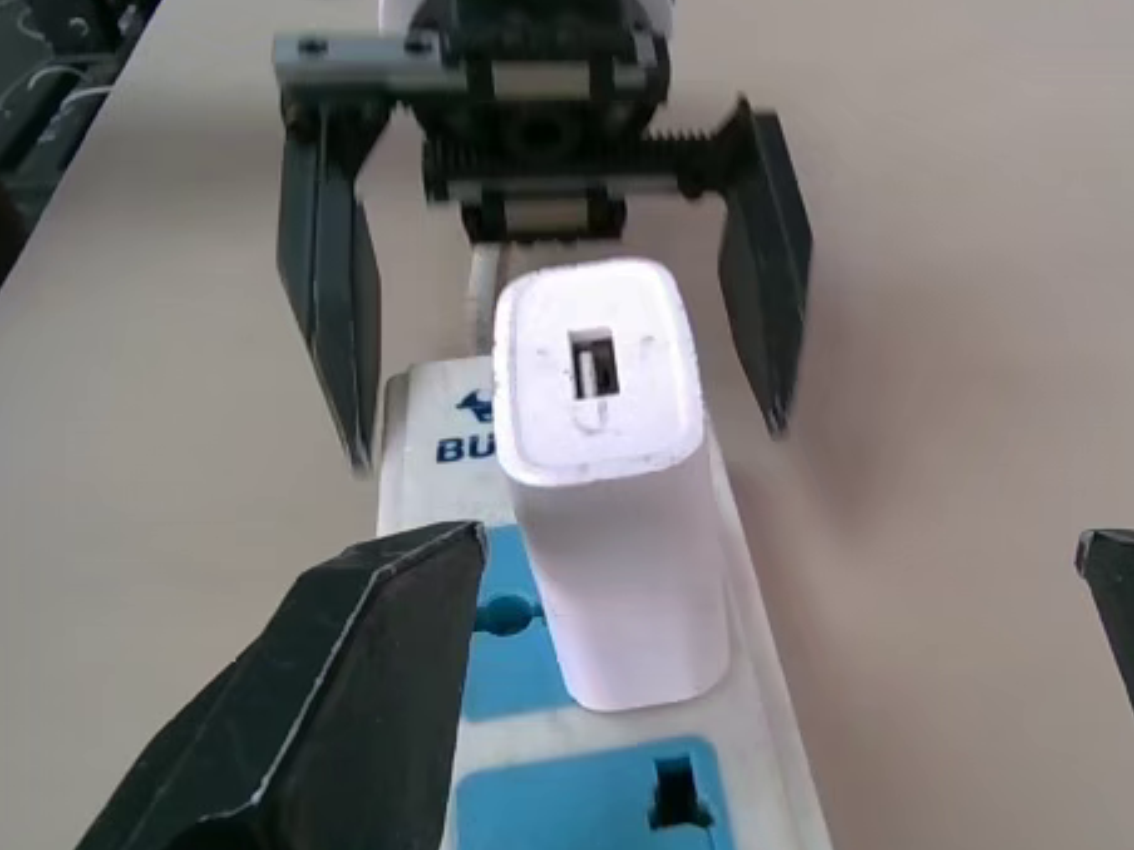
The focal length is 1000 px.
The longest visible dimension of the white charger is 6.2 cm.
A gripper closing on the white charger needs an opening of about 2.3 cm.
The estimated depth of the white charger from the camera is 12.9 cm.
